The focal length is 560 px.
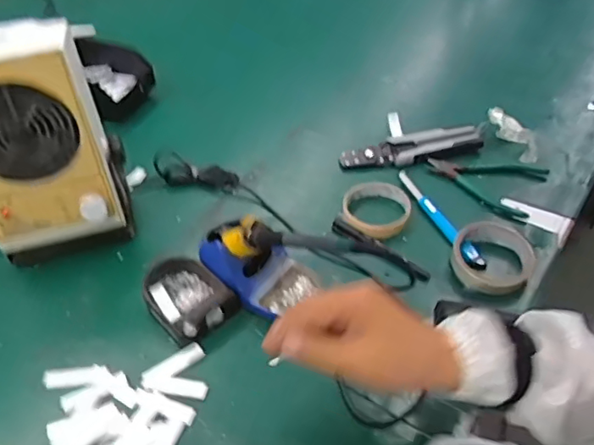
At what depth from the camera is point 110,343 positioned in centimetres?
59.3

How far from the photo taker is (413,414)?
1.677 feet

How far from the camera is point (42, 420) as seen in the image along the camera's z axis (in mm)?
521

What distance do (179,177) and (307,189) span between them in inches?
6.75

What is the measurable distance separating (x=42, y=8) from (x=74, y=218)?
0.72 meters

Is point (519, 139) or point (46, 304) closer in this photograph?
point (46, 304)

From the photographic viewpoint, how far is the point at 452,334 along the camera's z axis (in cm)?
41.5

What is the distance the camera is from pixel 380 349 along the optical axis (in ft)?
1.30

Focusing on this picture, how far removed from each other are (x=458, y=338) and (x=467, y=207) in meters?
0.33

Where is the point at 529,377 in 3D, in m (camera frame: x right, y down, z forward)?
(0.171, 0.114, 0.409)

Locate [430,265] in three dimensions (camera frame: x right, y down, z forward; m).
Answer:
(0.155, 0.050, 0.645)

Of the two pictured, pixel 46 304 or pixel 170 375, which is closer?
pixel 170 375

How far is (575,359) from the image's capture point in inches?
16.24

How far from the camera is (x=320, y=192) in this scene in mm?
746

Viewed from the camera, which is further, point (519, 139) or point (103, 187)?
point (519, 139)

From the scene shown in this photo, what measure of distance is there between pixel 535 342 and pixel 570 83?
1.932 feet

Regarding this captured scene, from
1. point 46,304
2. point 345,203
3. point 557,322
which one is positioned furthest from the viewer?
point 345,203

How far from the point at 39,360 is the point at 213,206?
0.27 meters

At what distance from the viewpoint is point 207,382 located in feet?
1.80

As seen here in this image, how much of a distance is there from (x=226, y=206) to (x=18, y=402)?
32.2 cm

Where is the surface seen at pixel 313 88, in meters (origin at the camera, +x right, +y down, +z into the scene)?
(0.037, -0.292, 1.221)

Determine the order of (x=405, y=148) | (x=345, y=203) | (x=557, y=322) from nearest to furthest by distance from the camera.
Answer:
(x=557, y=322)
(x=345, y=203)
(x=405, y=148)

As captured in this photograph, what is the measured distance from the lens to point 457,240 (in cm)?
64.7
